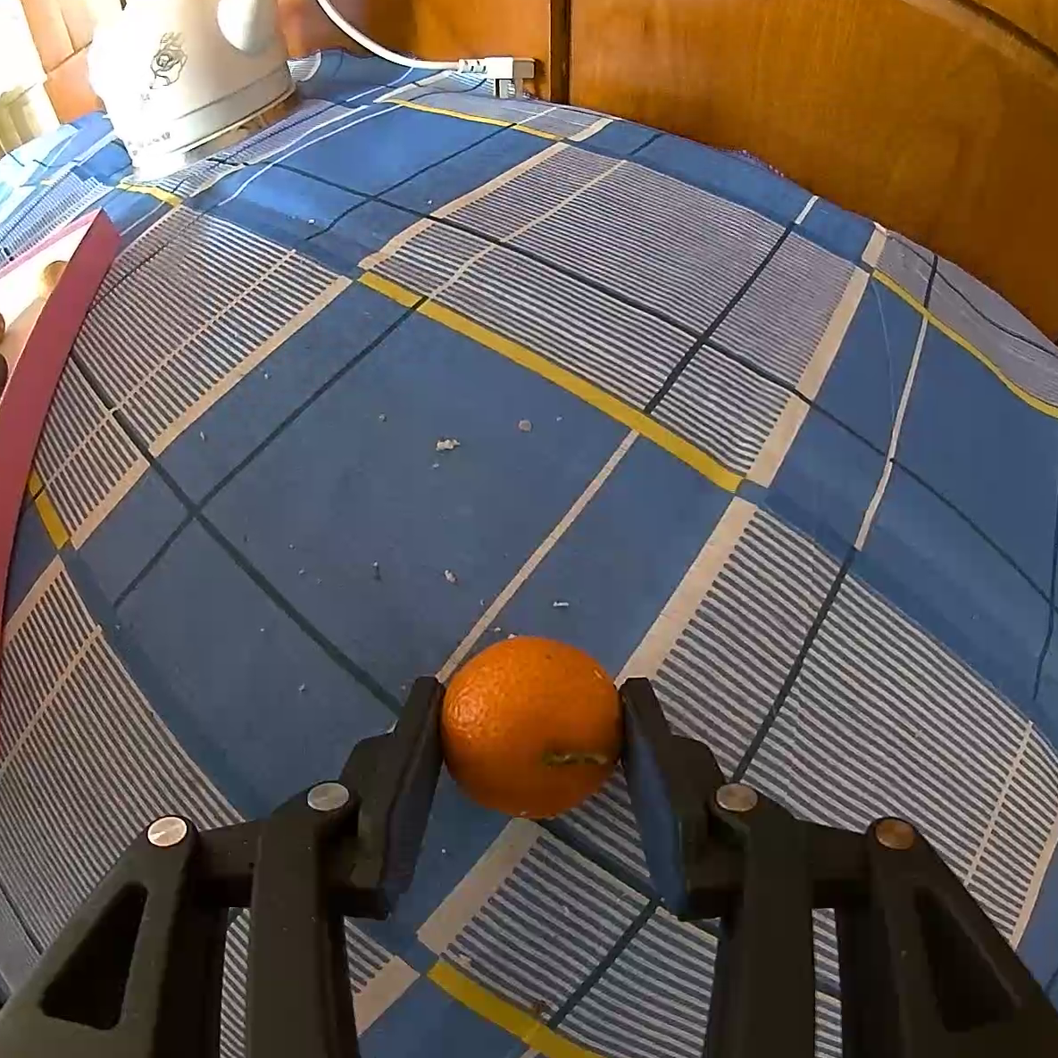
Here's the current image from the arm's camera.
Would a ruler show the orange at (529,710) as wider than 2 centimeters? yes
How much distance separates the camera from the blue checked cloth (centimetres)? Use a full sentence. The z-distance from the camera to the blue checked cloth is 16 centimeters.
distance from the blue checked cloth at (762,456) to the orange at (529,710) (centimetres)? Use a full sentence. The direct distance between the blue checked cloth at (762,456) and the orange at (529,710) works out to 11 centimeters.
camera to the orange at (529,710) distance pls
Answer in centimetres. Use a full sentence. Measured from the camera, the orange at (529,710) is 10 centimeters away.
